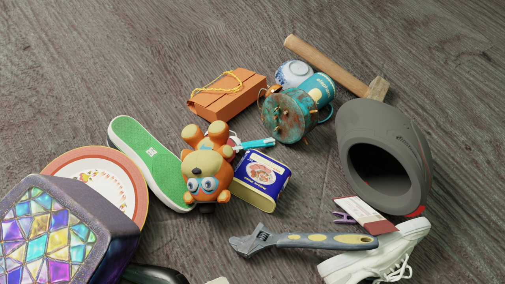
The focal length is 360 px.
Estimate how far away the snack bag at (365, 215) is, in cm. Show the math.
Edges: (332, 198), (398, 230)
Actual span ~ 14.4 cm
Apparent span = sqrt((398 - 332)**2 + (230 - 198)**2) = 73 px
Distance from the camera = focal length * actual span / apparent span = 360 * 14.4 / 73 = 71.0 cm
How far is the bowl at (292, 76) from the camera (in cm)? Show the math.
Edges: (277, 84), (304, 62)
Actual span ~ 9.4 cm
Apparent span = sqrt((304 - 277)**2 + (84 - 62)**2) = 35 px
Distance from the camera = focal length * actual span / apparent span = 360 * 9.4 / 35 = 96.7 cm
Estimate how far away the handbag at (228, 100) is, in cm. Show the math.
Edges: (199, 116), (263, 75)
Actual span ~ 18.5 cm
Apparent span = sqrt((263 - 199)**2 + (116 - 75)**2) = 76 px
Distance from the camera = focal length * actual span / apparent span = 360 * 18.5 / 76 = 87.6 cm
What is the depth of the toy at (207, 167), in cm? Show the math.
Edges: (217, 120), (220, 203)
Actual span ~ 16.0 cm
Apparent span = sqrt((220 - 217)**2 + (203 - 120)**2) = 83 px
Distance from the camera = focal length * actual span / apparent span = 360 * 16.0 / 83 = 69.4 cm
